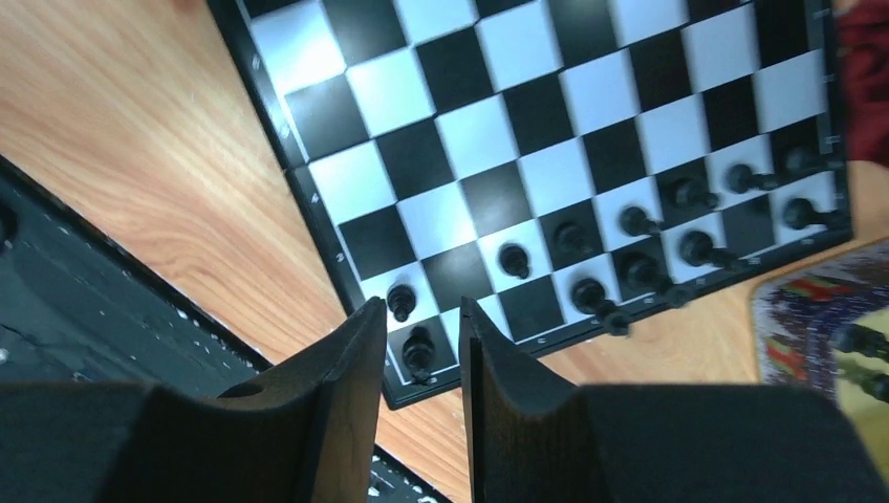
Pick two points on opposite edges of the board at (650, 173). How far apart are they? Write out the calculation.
Real size ≈ 28.4 cm
Edges: (300, 204), (844, 156)
Size in pixels = √((844 - 300)² + (204 - 156)²) = 546 px
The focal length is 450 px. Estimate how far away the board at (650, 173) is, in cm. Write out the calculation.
Distance from the camera = focal length · real size / size in pixels = 450 · 28.4 / 546 = 23.4 cm
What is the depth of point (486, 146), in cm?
21.7
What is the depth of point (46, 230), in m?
0.224
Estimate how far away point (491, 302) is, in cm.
23.9
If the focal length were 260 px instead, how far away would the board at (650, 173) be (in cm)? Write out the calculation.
Distance from the camera = focal length · real size / size in pixels = 260 · 28.4 / 546 = 13.5 cm
